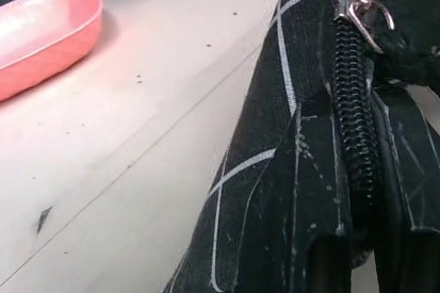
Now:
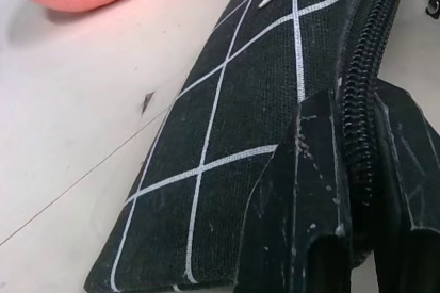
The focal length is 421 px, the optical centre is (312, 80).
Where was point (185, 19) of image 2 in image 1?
[90, 118]
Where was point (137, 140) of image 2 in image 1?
[30, 268]
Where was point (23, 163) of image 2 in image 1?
out of view
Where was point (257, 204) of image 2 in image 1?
on the gripper
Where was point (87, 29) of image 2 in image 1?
out of view
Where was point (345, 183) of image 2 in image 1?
on the gripper
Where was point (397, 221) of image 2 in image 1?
on the gripper
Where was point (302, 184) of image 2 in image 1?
on the gripper
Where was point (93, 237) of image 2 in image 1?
out of view
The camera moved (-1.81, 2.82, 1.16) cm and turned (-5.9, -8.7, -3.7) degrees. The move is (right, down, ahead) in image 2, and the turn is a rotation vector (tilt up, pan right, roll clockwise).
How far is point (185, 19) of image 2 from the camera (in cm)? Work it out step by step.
In image 1: (90, 118)
Lens distortion: small
Without the rotation = (90, 118) rotated by (5.9, 8.7, 3.7) degrees = (166, 62)
Shift in y = 62 − 19 = 43 px
Pixels from centre = 62 − 80 = -18 px
Depth = (focal length × move down − pixels from centre × move ahead) ÷ shift = (421 × 2.82 − (-18) × 1.16) ÷ 43 = (1187.22 − (-20.88)) ÷ 43 = 1208.1 ÷ 43 = 28.1 cm
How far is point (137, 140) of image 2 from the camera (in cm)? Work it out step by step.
In image 1: (30, 268)
Lens distortion: too large to triangulate
Depth ≈ 19.8 cm
